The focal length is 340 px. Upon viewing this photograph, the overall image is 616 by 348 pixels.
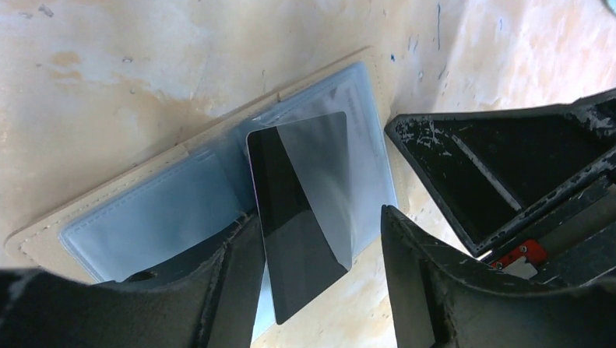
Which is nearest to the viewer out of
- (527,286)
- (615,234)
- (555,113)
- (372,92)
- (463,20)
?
(527,286)

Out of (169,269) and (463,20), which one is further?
(463,20)

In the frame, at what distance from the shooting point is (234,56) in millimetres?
129

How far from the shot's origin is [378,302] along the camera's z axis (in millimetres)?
232

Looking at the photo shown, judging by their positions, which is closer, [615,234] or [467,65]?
[615,234]

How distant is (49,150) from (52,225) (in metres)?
0.025

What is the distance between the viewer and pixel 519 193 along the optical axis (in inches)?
5.04

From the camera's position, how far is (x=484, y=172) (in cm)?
13.9

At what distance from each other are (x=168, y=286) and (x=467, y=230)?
0.376ft

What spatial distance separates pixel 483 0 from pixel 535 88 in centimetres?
11.5

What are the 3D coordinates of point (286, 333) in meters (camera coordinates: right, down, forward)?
(-0.012, 0.090, 0.190)

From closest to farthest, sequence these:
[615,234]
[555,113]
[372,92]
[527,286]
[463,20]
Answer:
[527,286] < [615,234] < [555,113] < [372,92] < [463,20]

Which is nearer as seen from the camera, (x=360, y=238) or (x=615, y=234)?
(x=615, y=234)

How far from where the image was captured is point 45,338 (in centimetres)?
3.7

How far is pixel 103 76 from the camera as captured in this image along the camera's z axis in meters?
0.108

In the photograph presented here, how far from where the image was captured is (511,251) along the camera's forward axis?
0.118 metres

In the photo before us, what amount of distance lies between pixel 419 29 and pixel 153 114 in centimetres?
14.0

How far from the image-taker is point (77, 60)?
10.3 centimetres

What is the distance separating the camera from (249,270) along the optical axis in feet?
0.379

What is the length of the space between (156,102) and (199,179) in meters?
0.034

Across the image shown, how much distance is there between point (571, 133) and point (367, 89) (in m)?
0.088

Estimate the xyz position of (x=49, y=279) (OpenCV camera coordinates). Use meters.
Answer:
(-0.028, 0.011, 0.037)

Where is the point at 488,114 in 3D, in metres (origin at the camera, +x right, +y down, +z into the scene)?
(0.078, -0.026, 0.142)
